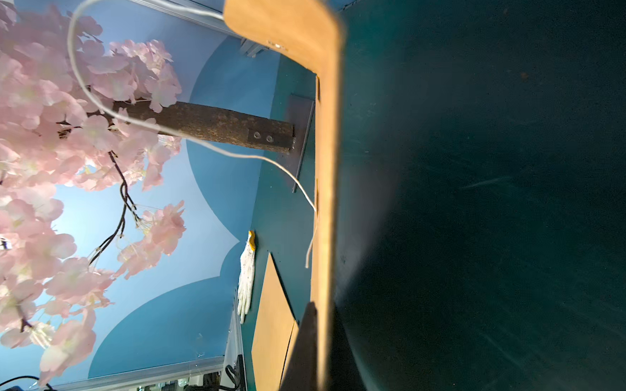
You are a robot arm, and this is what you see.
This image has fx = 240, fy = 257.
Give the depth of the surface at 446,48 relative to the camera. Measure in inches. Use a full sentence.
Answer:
The range from the camera to the surface at 446,48 is 6.2 in.
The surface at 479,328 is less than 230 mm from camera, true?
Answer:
Yes
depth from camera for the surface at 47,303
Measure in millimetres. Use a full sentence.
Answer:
The surface at 47,303 sits 252 mm from the camera.
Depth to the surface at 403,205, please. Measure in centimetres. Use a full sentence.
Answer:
From the lens, the surface at 403,205 is about 18.3 cm away.
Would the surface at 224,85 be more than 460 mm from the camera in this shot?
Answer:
Yes
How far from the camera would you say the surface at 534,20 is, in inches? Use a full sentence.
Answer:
The distance from the camera to the surface at 534,20 is 4.5 in.
